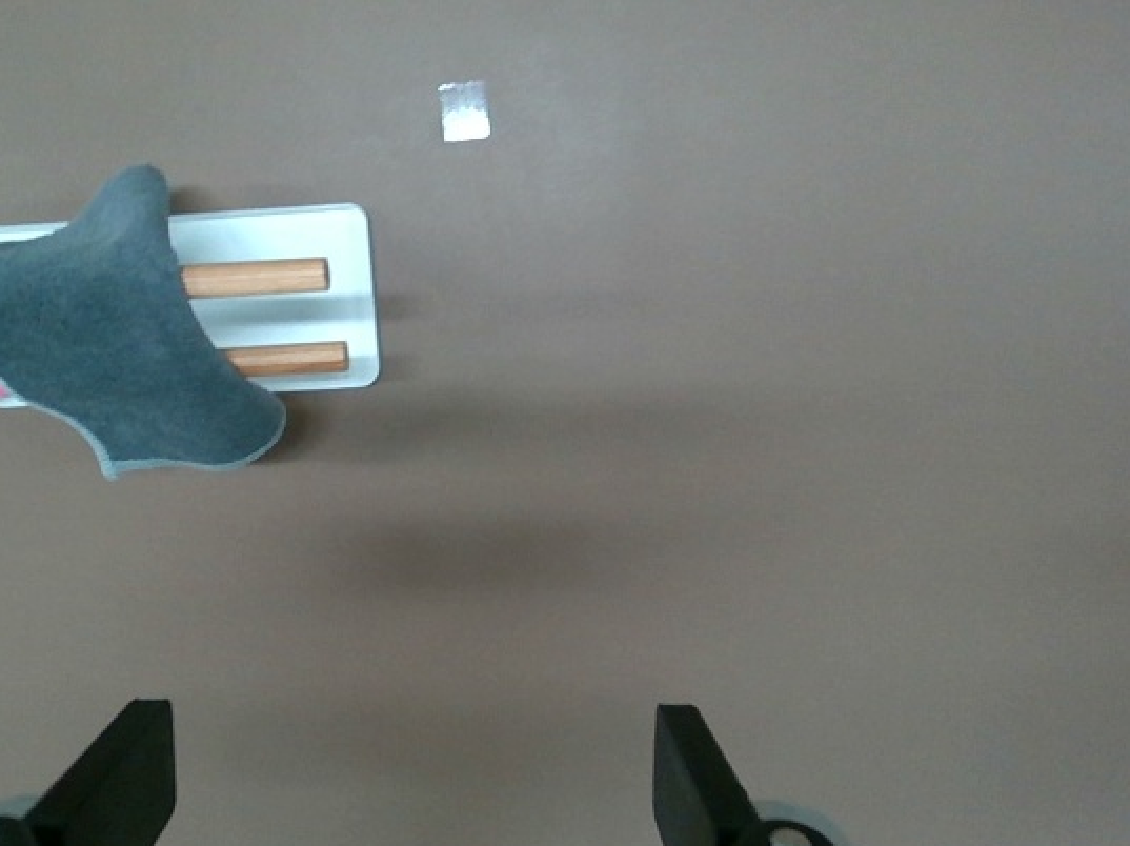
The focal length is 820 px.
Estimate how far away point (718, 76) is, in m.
0.453
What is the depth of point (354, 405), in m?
0.493
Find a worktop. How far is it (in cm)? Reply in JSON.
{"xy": [802, 360], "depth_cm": 48.1}
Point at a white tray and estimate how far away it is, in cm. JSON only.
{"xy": [295, 228], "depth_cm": 47.3}
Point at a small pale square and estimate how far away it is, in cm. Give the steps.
Position in the image: (466, 112)
Edges: (462, 83), (467, 140)
Apparent size = √((467 - 462)² + (140 - 83)²) = 57 px
Actual size ≈ 3.1 cm
Distance = focal length · actual size / apparent size = 820 · 3.1 / 57 = 44.6 cm
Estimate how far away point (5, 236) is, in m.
0.478
